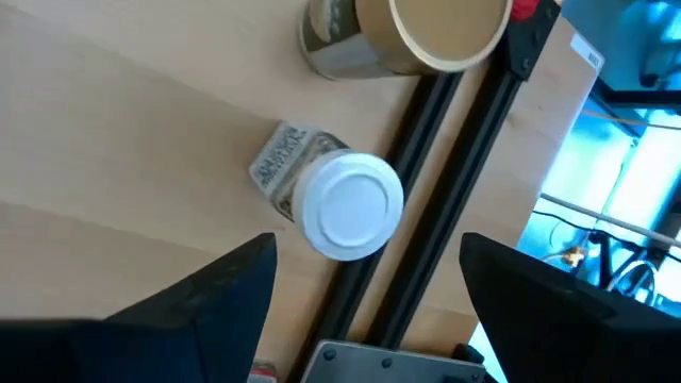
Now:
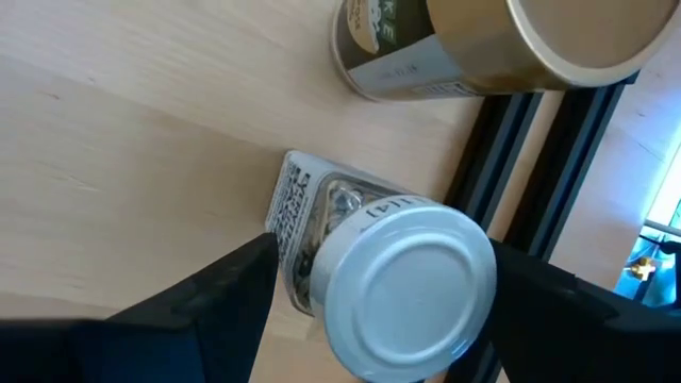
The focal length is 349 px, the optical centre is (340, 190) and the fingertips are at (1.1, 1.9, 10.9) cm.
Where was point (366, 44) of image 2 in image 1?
[322, 35]
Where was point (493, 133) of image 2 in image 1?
[420, 111]
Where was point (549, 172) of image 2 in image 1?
[464, 147]
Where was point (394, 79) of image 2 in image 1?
[340, 62]
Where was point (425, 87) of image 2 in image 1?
[360, 69]
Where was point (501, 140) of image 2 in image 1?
[425, 118]
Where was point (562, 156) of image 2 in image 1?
[474, 135]
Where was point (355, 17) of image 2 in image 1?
[316, 15]
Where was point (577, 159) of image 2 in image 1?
[485, 138]
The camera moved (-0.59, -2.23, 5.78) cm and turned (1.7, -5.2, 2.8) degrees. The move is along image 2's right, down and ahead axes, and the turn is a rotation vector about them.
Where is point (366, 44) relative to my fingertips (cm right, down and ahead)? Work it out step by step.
In image 1: (322, 35)
Lens distortion: small
Without the rotation = (322, 35) rotated by (-1.7, 5.2, -2.8) degrees = (347, 48)
Disparity in x = 347 - 366 = -19 px
Pixels from centre = 347 - 340 = 7 px
Depth = (focal length * move right - pixels from centre * move ahead) / disparity = (349 * (-0.59) - 7 * 5.78) / (-19) = (-205.91 - 40.46) / (-19) = -246.37 / (-19) = 13.0 cm
Right of the camera = (x - centre x) * depth / focal length = (366 - 340) * 13.0 / 349 = 1.0 cm
Down from the camera = (y - centre y) * depth / focal length = (44 - 190) * 13.0 / 349 = -5.4 cm
Offset = (right, down, depth) - fingertips = (1.0, -5.4, 13.0) - (1.1, 1.9, 10.9) = (-0.1, -7.3, 2.1) cm
Would the fingertips close on that exact spot? no
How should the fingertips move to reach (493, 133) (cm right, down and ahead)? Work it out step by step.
In image 1: (420, 111)
Lens distortion: small
Without the rotation = (420, 111) rotated by (-1.7, 5.2, -2.8) degrees = (450, 115)
Disparity in x = 450 - 493 = -43 px
Pixels from centre = 450 - 340 = 110 px
Depth = (focal length * move right - pixels from centre * move ahead) / disparity = (349 * (-0.59) - 110 * 5.78) / (-43) = (-205.91 - 635.8) / (-43) = -841.71 / (-43) = 19.6 cm
Right of the camera = (x - centre x) * depth / focal length = (493 - 340) * 19.6 / 349 = 8.6 cm
Down from the camera = (y - centre y) * depth / focal length = (133 - 190) * 19.6 / 349 = -3.2 cm
Offset = (right, down, depth) - fingertips = (8.6, -3.2, 19.6) - (1.1, 1.9, 10.9) = (7.5, -5.1, 8.7) cm
Would the fingertips close on that exact spot? no
